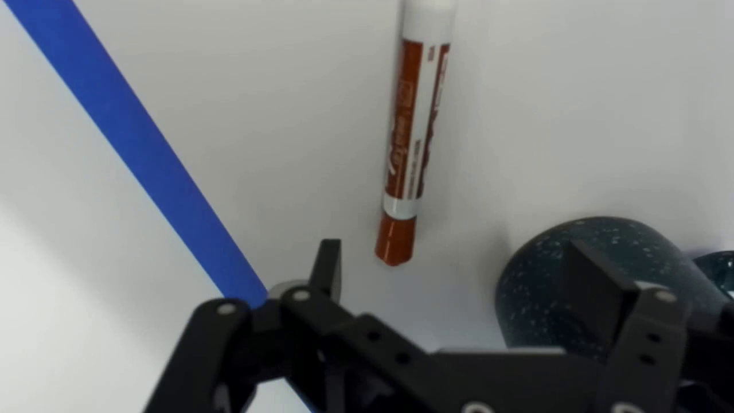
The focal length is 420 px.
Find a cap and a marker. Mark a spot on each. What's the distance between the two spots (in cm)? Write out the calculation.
Cap: pixel (393, 250), depth ≈ 20.4 cm
Marker: pixel (426, 42), depth ≈ 15.6 cm
Gap across the image ≈ 8.3 cm
Depth gap = 20.4 − 15.6 = 4.8 cm
Total distance = √(gap across the image² + depth gap²) = √(8.3² + 4.8²) = 9.6 cm
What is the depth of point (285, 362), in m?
0.116
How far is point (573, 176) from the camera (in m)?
0.191
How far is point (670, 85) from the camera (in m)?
0.170
